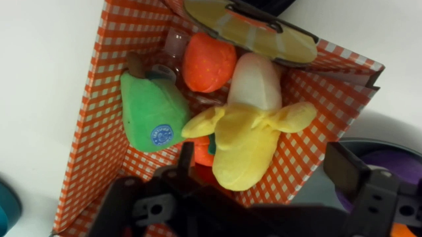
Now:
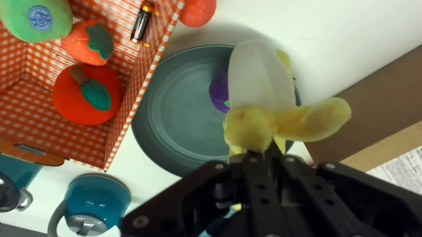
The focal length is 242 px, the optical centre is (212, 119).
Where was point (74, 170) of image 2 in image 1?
out of view
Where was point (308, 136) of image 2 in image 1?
moved
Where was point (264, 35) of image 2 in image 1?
[403, 120]
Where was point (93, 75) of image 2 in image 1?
[207, 176]
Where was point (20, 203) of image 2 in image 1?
out of view
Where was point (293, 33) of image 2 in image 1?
out of view
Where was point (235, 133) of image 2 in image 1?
moved
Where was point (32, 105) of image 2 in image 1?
hidden
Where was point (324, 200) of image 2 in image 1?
on the gripper
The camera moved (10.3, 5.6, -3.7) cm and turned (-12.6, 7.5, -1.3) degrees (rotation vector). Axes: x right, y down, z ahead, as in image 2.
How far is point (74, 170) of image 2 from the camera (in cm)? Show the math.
In image 1: out of view, so can't triangulate
Depth: about 46.7 cm
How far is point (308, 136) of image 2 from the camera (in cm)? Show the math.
In image 1: it moved, so can't triangulate
Depth: about 15.1 cm
